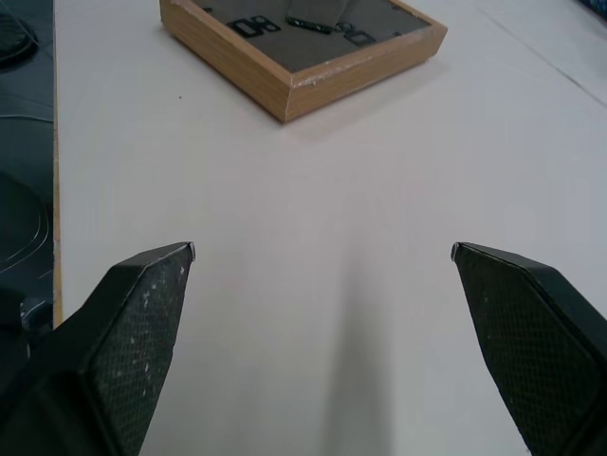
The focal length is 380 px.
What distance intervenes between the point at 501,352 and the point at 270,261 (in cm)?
9.0

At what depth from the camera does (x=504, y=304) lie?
0.078 metres

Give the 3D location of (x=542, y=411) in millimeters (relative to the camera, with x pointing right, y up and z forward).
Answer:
(43, -32, 65)

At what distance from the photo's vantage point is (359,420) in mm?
121

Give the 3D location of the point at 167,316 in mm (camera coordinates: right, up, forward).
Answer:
(-29, -19, 81)

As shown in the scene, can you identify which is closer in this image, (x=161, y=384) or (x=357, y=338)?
(x=161, y=384)

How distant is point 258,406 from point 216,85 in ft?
0.561

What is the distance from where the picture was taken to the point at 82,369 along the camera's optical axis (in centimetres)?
5.3

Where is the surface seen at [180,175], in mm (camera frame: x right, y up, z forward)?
(-52, 23, 167)

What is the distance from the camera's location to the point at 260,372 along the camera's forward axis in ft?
0.403

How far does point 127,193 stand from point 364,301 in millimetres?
106

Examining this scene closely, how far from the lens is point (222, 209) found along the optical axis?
159mm

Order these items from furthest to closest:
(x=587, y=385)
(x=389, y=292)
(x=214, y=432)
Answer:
(x=389, y=292) → (x=214, y=432) → (x=587, y=385)

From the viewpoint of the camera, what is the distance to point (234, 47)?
0.195 m

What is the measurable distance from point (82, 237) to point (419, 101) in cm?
21.2

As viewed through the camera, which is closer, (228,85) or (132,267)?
(132,267)

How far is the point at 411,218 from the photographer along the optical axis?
0.177 meters

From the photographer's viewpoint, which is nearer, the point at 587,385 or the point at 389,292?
the point at 587,385

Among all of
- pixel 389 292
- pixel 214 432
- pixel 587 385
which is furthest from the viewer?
pixel 389 292

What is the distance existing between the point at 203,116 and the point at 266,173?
50mm

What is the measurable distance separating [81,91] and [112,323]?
174 millimetres

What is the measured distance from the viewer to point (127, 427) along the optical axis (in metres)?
0.063

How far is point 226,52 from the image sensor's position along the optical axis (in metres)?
0.202
